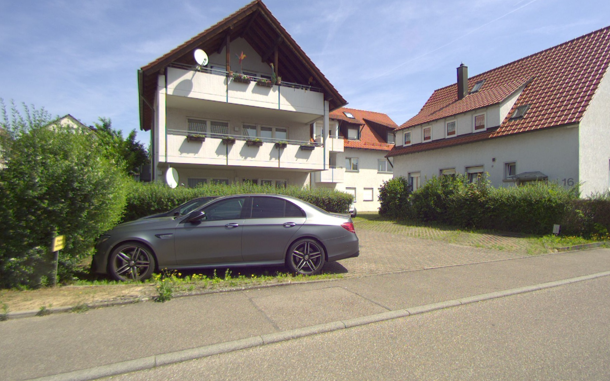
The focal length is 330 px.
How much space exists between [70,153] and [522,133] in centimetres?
1702

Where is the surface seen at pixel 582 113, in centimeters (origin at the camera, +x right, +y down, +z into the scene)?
(1159, -309, 1351)

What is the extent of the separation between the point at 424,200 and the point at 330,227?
38.7 feet

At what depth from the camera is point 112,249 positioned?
548cm

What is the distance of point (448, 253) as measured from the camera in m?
8.32

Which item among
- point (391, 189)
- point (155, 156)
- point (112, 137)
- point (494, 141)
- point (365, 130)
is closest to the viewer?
point (155, 156)

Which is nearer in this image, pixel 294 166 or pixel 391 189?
pixel 294 166

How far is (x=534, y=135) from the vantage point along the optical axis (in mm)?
14541

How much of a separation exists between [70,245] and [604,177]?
1974 centimetres

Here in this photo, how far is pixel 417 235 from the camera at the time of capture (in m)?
11.8

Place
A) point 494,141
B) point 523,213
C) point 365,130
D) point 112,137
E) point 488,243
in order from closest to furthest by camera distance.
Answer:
point 488,243 → point 523,213 → point 494,141 → point 112,137 → point 365,130

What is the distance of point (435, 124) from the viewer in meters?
19.7

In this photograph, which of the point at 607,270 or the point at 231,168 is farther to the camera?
the point at 231,168

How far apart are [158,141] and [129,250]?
359 inches

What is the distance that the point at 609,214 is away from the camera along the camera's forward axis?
34.1 feet

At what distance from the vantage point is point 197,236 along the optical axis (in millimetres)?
5665

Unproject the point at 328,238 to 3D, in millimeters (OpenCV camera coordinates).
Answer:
(427, 845, 5992)

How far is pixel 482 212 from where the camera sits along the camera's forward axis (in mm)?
13706

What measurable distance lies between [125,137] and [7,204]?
20.3 m

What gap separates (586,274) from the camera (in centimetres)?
639

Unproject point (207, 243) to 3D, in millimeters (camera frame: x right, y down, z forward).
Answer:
(-1667, 872, 5605)

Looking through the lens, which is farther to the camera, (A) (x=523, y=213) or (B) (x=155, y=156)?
(B) (x=155, y=156)

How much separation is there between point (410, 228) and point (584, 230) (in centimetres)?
581
